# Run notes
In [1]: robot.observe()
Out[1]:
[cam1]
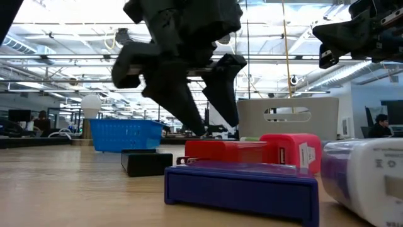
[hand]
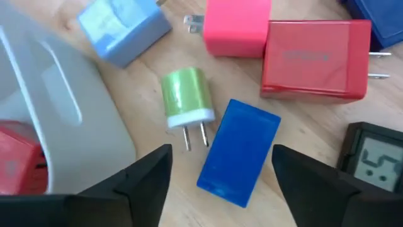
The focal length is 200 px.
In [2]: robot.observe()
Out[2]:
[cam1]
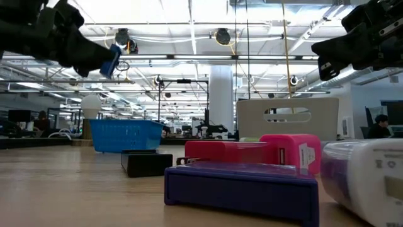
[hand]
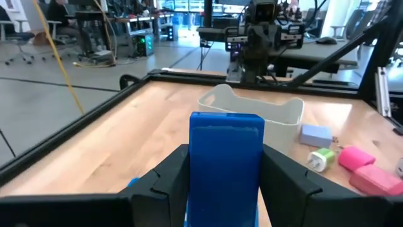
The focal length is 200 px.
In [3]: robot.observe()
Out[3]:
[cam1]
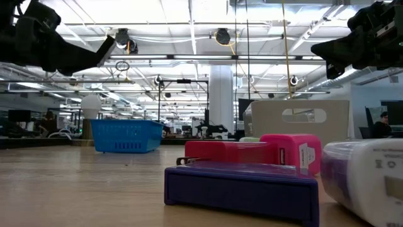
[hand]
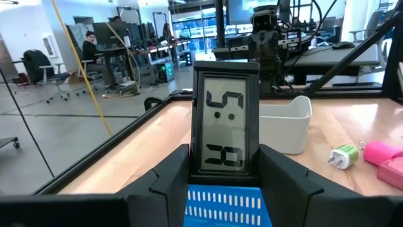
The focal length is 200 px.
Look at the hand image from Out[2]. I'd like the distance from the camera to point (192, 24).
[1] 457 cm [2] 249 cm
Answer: [1] 457 cm
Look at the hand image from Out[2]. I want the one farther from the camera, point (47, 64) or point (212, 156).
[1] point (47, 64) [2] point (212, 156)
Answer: [1] point (47, 64)
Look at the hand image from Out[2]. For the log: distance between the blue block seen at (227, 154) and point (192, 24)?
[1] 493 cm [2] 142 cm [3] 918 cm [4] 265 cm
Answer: [1] 493 cm
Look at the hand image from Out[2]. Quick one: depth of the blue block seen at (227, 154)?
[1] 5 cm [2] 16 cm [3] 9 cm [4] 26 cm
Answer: [3] 9 cm
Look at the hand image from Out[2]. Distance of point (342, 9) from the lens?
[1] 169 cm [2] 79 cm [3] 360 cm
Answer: [3] 360 cm
